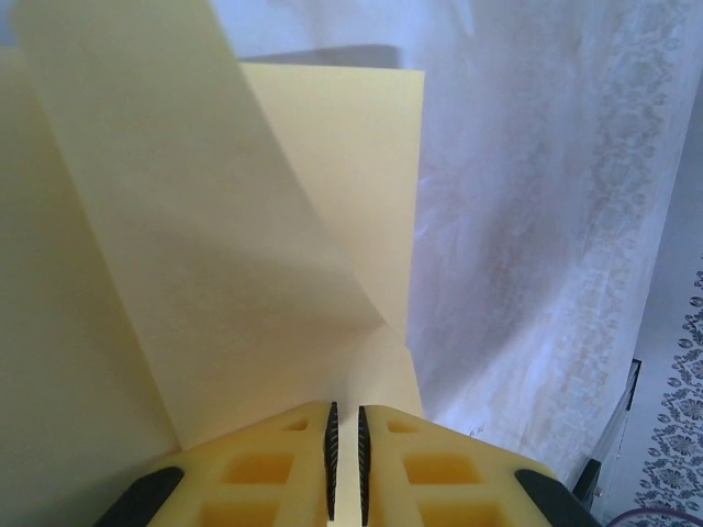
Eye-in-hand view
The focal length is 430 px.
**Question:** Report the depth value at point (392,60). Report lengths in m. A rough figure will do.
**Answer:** Roughly 0.09 m.

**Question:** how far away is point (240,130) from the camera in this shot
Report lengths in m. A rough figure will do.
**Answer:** Roughly 0.07 m.

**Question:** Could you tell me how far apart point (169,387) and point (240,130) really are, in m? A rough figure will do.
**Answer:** Roughly 0.04 m.

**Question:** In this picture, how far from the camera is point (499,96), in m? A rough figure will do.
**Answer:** Roughly 0.12 m.

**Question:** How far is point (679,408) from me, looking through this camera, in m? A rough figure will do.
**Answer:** Roughly 0.58 m.

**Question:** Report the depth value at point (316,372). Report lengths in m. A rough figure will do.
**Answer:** Roughly 0.09 m.

